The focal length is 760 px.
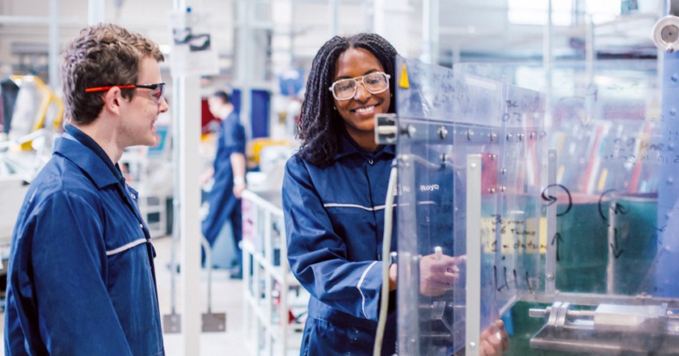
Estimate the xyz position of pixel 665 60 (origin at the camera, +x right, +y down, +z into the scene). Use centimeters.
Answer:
(97, -35, 226)

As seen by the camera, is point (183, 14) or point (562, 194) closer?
point (562, 194)

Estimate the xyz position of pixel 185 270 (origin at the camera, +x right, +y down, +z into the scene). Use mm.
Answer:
(-709, 424, 3482)

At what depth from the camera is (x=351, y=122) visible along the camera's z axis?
201cm

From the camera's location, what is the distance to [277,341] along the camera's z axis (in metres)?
3.96

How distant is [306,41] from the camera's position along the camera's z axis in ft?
56.4

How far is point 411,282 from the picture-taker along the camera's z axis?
1.42 meters

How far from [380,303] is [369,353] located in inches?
14.0

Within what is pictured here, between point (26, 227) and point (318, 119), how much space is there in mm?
813

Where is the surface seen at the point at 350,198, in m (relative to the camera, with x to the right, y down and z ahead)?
(0.03, 0.05, 1.97)

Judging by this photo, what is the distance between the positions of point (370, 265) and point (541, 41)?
13.3 meters

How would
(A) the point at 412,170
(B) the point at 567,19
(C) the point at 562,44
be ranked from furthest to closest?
(C) the point at 562,44, (B) the point at 567,19, (A) the point at 412,170

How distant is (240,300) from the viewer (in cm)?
648

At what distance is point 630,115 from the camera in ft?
6.10

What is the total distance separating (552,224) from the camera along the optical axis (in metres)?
1.85

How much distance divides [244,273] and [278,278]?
115 centimetres

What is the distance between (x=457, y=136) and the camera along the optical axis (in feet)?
5.02

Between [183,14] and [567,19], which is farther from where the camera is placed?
[567,19]

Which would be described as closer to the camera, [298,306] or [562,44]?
[298,306]

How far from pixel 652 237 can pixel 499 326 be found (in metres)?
0.47

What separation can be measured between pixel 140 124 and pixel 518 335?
1041mm

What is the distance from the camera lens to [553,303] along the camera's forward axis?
194cm

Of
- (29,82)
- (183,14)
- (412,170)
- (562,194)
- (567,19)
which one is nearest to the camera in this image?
(412,170)
